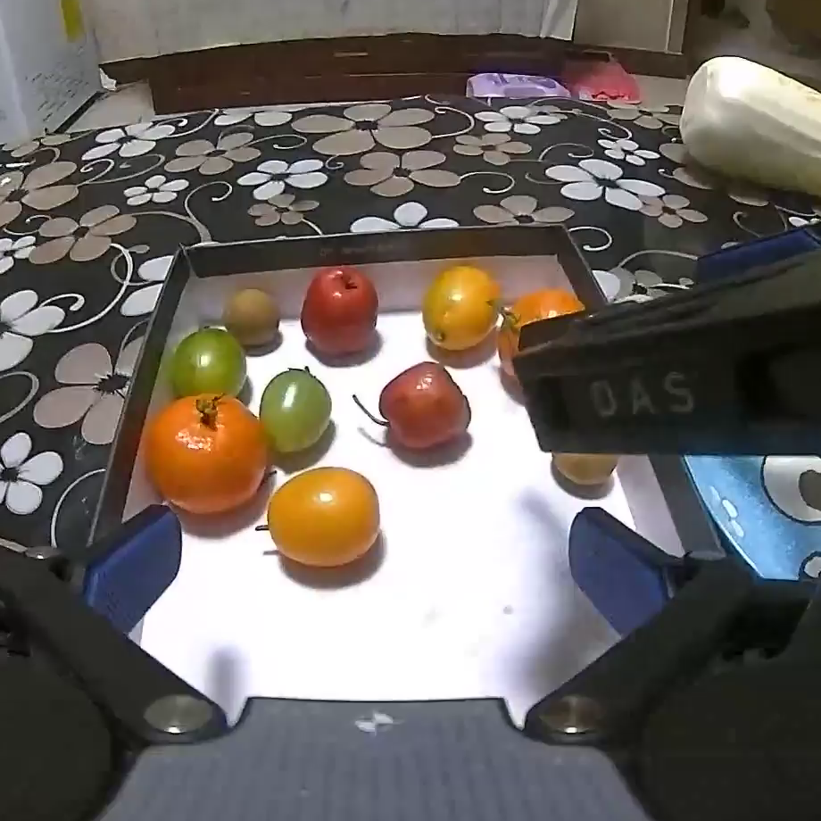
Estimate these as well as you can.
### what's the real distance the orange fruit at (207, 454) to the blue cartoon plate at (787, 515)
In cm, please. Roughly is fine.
Somewhere around 21 centimeters.

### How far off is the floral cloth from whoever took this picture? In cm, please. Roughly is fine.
I'd estimate 37 centimeters.

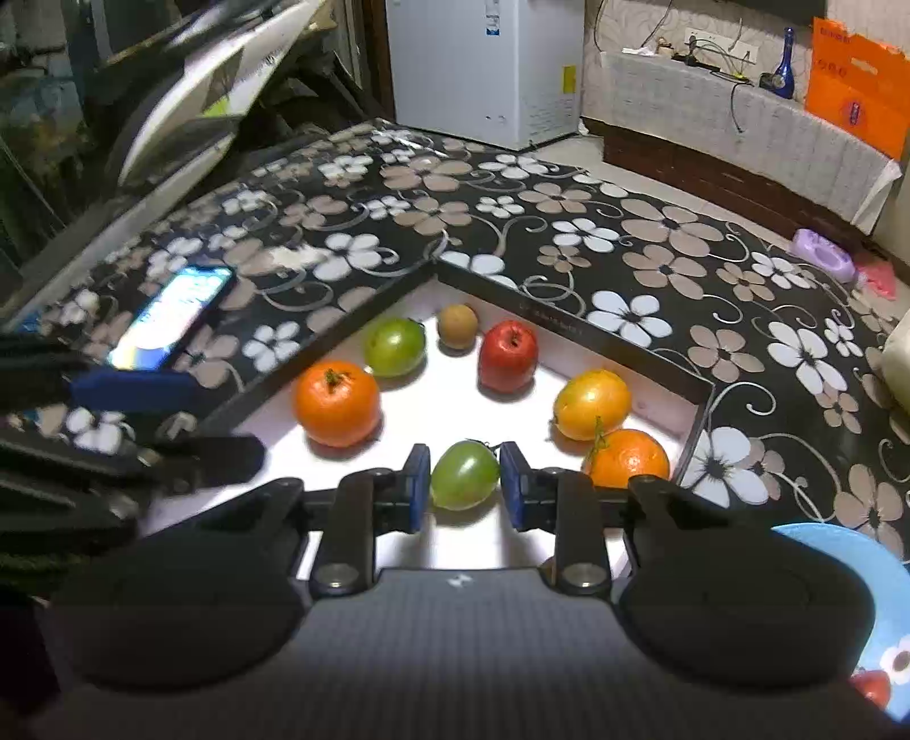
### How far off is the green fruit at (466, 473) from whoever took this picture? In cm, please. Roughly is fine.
I'd estimate 14 centimeters.

